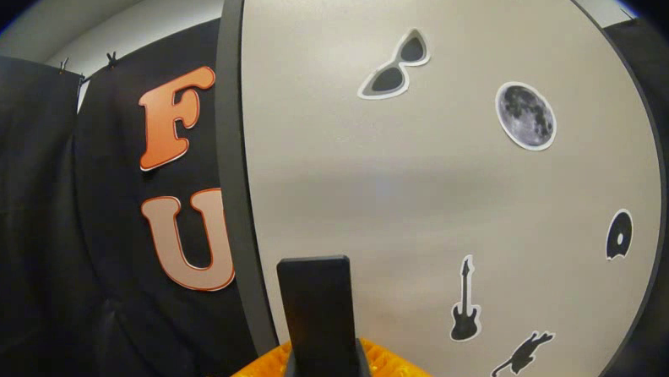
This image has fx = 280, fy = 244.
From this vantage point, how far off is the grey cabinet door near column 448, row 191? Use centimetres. 14.2 centimetres
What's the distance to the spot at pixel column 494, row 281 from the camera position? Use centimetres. 13.7 centimetres
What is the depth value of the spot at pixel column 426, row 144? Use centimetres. 14.4 centimetres
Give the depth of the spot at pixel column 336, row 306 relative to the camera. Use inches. 4.1 inches
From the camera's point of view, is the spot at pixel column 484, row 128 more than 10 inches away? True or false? False
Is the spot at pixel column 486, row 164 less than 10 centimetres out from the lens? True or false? False
